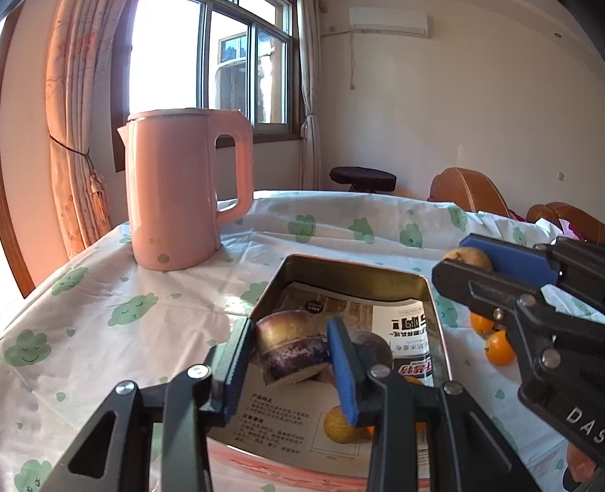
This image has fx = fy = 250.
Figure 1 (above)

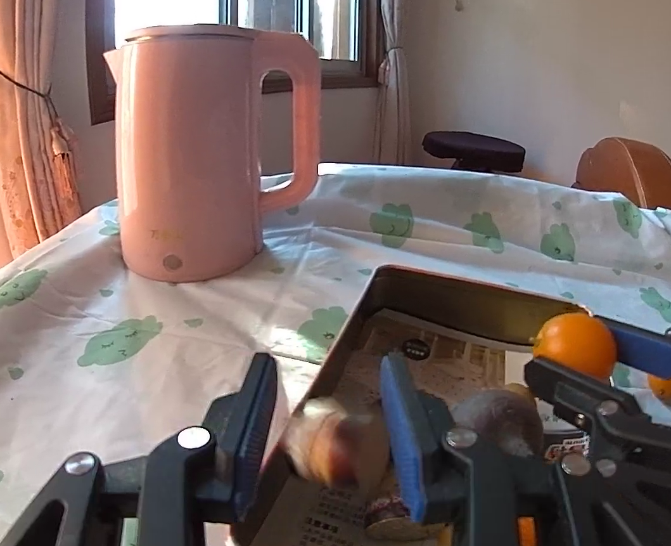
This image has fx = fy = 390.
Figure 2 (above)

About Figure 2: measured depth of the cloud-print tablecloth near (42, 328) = 23.1cm
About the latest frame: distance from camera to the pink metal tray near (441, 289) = 24.8cm
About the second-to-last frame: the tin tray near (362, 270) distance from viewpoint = 24.9cm
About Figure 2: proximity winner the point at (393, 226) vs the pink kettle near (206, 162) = the pink kettle near (206, 162)
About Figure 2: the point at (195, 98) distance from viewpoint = 26.3cm
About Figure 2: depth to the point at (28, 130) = 56.7cm
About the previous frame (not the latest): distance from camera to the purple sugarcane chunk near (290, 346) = 9.8cm
